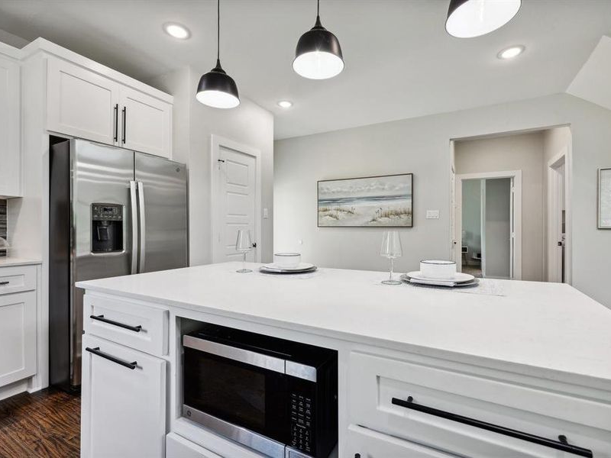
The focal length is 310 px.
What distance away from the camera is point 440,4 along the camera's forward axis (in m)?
2.02

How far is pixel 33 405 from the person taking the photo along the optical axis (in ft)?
6.53

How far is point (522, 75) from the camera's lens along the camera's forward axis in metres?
2.94

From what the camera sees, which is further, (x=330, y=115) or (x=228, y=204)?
(x=330, y=115)

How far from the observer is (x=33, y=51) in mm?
2147

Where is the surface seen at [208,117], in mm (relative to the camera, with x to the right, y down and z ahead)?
(-964, -1122, 3123)

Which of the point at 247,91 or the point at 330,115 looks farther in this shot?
the point at 330,115

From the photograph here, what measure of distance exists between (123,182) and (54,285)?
2.73 feet

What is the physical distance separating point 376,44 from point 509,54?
1176 millimetres

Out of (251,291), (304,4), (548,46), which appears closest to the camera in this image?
(251,291)

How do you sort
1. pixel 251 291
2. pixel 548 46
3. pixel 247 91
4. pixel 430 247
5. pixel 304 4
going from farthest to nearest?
pixel 430 247
pixel 247 91
pixel 548 46
pixel 304 4
pixel 251 291

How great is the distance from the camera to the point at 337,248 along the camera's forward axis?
4.79m

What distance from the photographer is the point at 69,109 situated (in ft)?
7.38

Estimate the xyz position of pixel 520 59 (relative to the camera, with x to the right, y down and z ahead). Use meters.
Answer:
(1.92, -1.51, 2.67)

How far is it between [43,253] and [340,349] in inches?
92.1

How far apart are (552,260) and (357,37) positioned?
3979 millimetres

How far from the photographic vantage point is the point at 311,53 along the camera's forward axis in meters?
1.37

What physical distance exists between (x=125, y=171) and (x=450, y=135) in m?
3.69

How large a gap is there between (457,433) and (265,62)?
3.01m

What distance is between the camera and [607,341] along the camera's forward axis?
0.63m

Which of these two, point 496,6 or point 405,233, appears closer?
point 496,6

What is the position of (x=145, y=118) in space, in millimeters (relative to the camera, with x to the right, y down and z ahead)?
(-1395, -965, 2744)

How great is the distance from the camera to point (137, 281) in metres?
1.39
